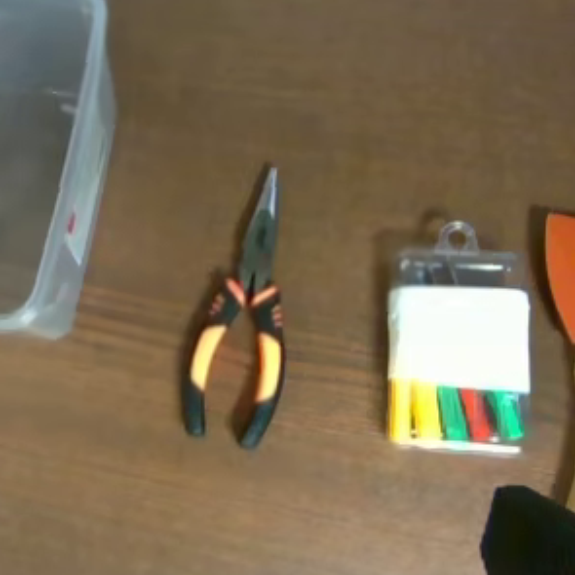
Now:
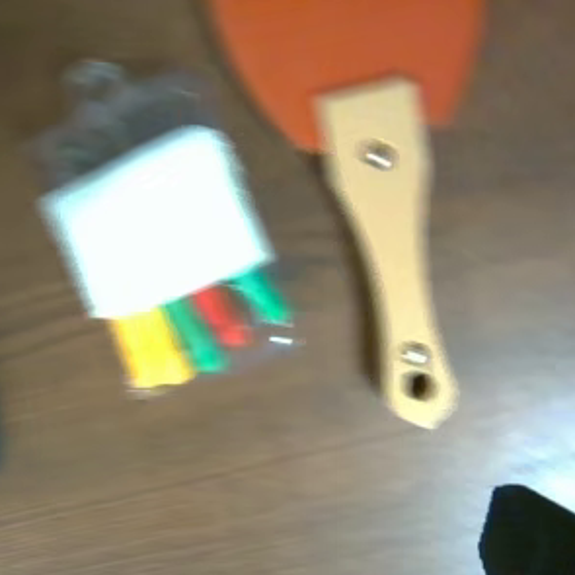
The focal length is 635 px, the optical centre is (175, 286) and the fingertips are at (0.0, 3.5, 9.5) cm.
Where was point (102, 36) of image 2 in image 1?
[461, 212]
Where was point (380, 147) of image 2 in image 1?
out of view
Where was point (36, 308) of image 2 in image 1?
[332, 353]
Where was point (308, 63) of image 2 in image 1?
out of view
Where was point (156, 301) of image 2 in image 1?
[438, 381]
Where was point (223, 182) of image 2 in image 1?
[524, 331]
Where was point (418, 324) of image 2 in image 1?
out of view
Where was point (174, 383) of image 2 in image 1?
[420, 446]
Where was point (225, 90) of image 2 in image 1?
[531, 280]
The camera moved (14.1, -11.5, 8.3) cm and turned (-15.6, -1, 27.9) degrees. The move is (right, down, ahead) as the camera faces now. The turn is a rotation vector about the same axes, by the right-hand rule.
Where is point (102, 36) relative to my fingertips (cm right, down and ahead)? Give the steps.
Match in image 1: (461, 212)
Lens distortion: small
Without the rotation = (461, 212) rotated by (15.6, 1, -27.9) degrees = (385, -116)
Parallax in x = 385 − 102 = 283 px
Pixels from centre = 385 − 175 = 210 px
Depth = (focal length × move right − pixels from centre × move ahead) ÷ parallax = (635 × 14.1 − 210 × 8.3) ÷ 283 = (8953.5 − 1743) ÷ 283 = 7210.5 ÷ 283 = 25.5 cm
Right of the camera = (x − centre x) × depth ÷ focal length = (102 − 175) × 25.5 ÷ 635 = -2.9 cm
Down from the camera = (y − centre y) × depth ÷ focal length = (36 − 286) × 25.5 ÷ 635 = -10.0 cm
From the fingertips = (right, down, depth) − fingertips = (-2.9, -10.0, 25.5) − (0.0, 3.5, 9.5) = (-2.9, -13.5, 16.0) cm
Between the fingers? no
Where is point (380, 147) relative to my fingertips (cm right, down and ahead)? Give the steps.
Match in image 1: out of view, so can't triangulate
Depth by eye ≈ 23.2 cm
Right of the camera = (x − centre x) × depth ÷ focal length = (380 − 175) × 23.2 ÷ 635 = 7.5 cm
Down from the camera = (y − centre y) × depth ÷ focal length = (147 − 286) × 23.2 ÷ 635 = -5.1 cm
From the fingertips = (right, down, depth) − fingertips = (7.5, -5.1, 23.2) − (0.0, 3.5, 9.5) = (7.5, -8.6, 13.7) cm
Between the fingers? no
